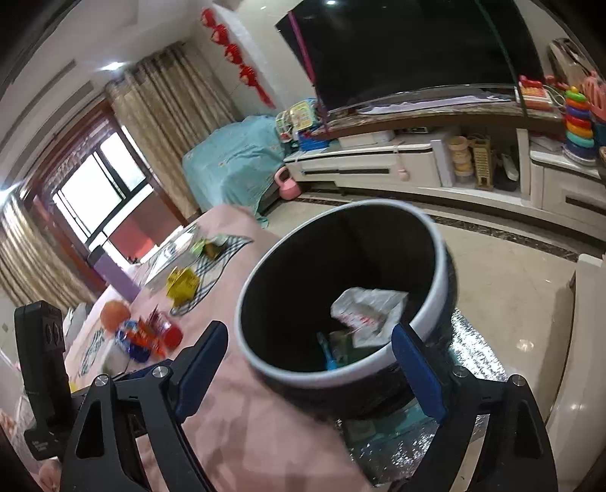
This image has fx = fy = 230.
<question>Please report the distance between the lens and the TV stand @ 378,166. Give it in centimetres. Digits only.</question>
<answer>102.4</answer>
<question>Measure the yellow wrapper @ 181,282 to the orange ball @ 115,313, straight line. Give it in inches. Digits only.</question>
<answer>12.4</answer>
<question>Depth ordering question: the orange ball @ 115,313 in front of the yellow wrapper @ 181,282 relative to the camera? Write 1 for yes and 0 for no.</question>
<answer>0</answer>
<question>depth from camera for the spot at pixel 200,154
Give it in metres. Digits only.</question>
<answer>1.879</answer>
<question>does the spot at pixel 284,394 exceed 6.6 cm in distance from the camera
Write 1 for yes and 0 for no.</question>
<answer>1</answer>
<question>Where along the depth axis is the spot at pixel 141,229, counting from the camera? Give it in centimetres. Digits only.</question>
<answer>320.7</answer>
